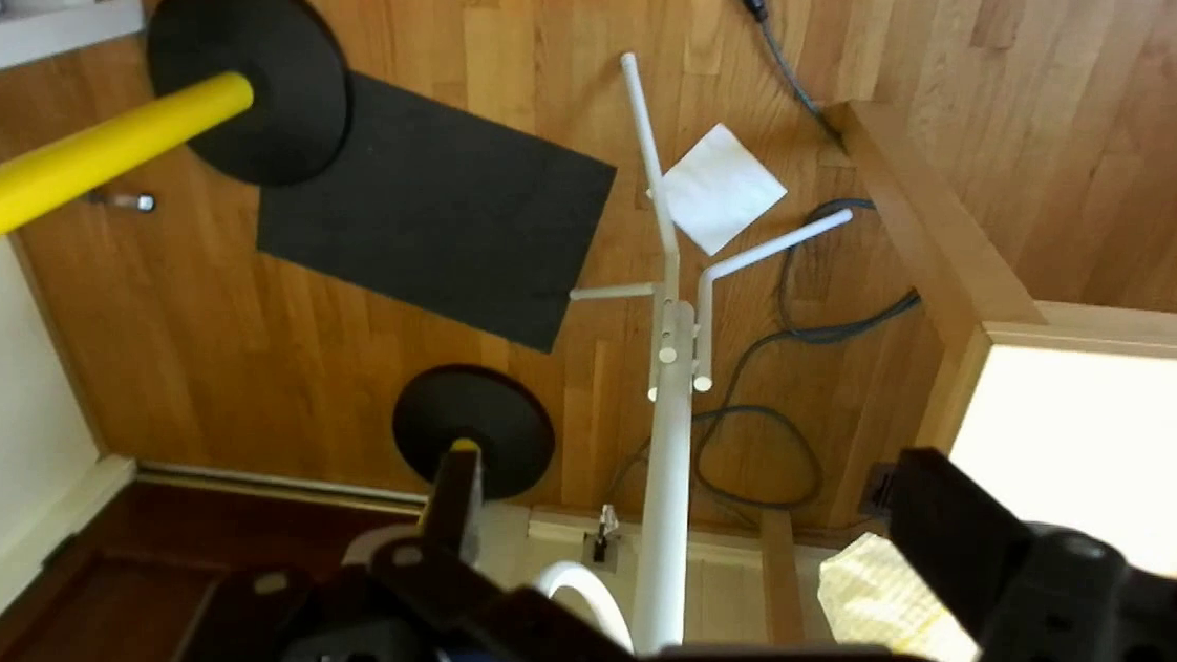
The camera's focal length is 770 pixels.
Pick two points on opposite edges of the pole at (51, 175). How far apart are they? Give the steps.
Physical size: about 6.7 cm
Edges: (39, 149), (64, 201)
Size in the image = sqrt((64 - 39)^2 + (201 - 149)^2) = 58 px
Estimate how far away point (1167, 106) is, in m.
1.088
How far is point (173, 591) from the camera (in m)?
1.599
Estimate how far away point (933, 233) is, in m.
0.750
